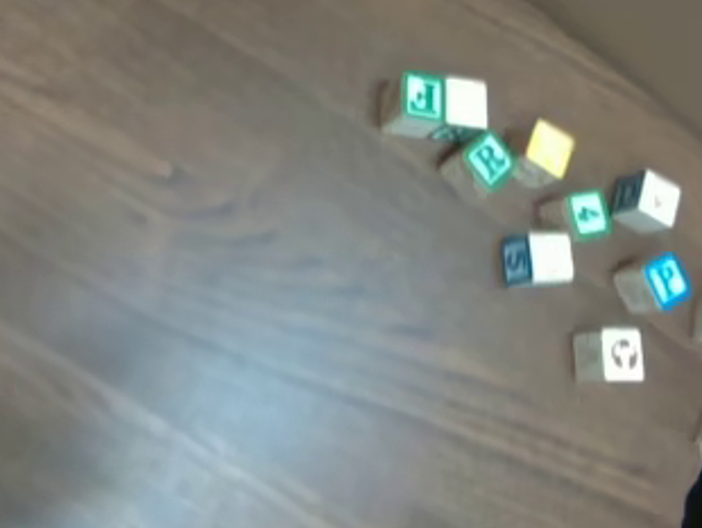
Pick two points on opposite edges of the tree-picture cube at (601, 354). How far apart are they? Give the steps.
Physical size ~ 4.1 cm
Edge pixels: (574, 354), (641, 354)
Size in pixels = 641 - 574 = 67 px
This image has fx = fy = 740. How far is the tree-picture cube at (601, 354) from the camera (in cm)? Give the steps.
Depth = focal length * physical size / size in pixels = 740 * 4.1 / 67 = 45.3 cm
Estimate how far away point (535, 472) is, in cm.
46.5
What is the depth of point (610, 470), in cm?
48.4
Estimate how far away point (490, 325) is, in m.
0.474
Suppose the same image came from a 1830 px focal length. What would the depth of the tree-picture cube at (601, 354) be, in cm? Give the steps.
Depth = focal length * physical size / size in pixels = 1830 * 4.1 / 67 = 112.0 cm
